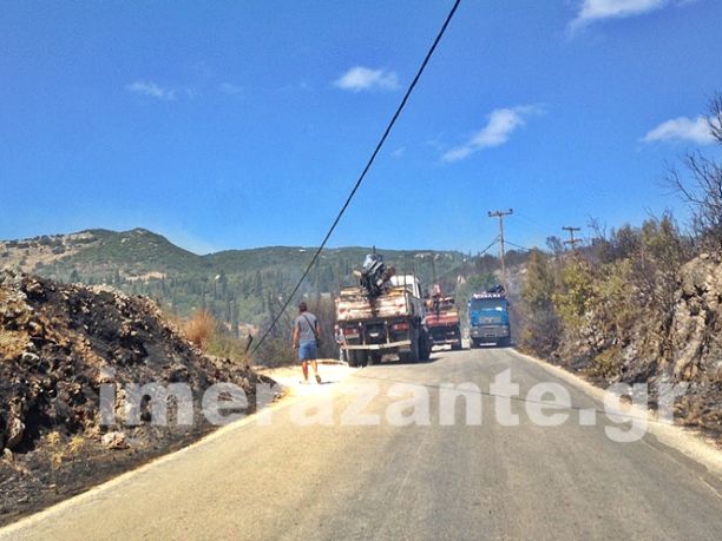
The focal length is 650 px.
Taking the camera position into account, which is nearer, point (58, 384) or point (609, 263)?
point (58, 384)

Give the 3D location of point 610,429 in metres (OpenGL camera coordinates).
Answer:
(3.19, -2.04, -8.19)

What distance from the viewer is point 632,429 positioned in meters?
8.32

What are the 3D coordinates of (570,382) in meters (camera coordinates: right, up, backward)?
(4.64, -2.49, -14.21)

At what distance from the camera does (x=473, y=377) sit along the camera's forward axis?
14.5 meters

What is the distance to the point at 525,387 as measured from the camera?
12.5m

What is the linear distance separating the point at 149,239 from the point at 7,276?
46.9m

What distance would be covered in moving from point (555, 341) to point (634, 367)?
9.34 metres

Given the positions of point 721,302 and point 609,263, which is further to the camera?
point 609,263

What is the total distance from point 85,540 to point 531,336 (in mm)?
22785

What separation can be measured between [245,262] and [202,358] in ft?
225

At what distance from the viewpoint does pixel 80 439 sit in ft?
23.2

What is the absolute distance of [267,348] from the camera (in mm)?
20997

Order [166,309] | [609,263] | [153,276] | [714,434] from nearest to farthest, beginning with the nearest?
[714,434] → [166,309] → [609,263] → [153,276]

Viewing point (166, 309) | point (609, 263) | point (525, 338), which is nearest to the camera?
point (166, 309)

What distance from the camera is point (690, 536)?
4.35 meters

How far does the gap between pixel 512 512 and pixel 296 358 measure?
686 inches

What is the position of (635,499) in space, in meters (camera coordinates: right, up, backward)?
(2.20, -1.84, -5.14)

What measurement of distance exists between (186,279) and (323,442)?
5248 cm

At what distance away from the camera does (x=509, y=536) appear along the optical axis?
170 inches

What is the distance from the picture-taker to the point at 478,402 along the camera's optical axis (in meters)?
10.2

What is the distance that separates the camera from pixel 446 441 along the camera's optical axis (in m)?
7.22

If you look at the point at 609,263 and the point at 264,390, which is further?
the point at 609,263
